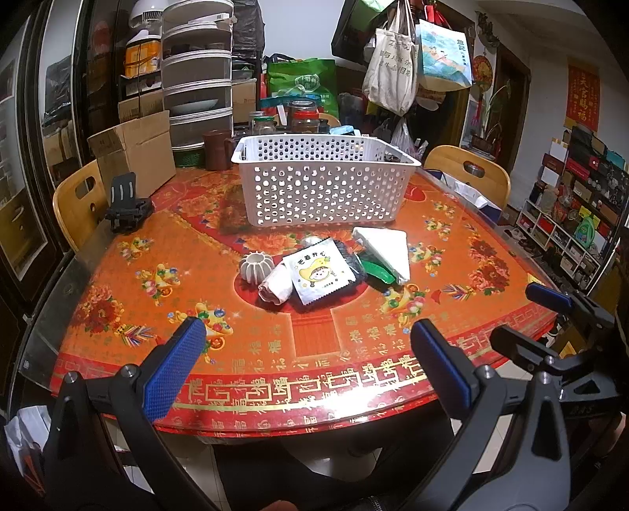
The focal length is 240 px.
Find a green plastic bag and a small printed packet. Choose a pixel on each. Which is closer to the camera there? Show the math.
Green plastic bag: pixel (311, 75), depth ≈ 100.9 cm
Small printed packet: pixel (319, 270), depth ≈ 27.2 cm
Compare the depths: 27.2 < 100.9
Answer: small printed packet
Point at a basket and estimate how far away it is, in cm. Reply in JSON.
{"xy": [302, 180], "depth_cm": 33.8}
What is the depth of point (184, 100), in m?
0.568
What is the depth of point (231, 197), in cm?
49.6
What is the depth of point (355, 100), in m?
1.181
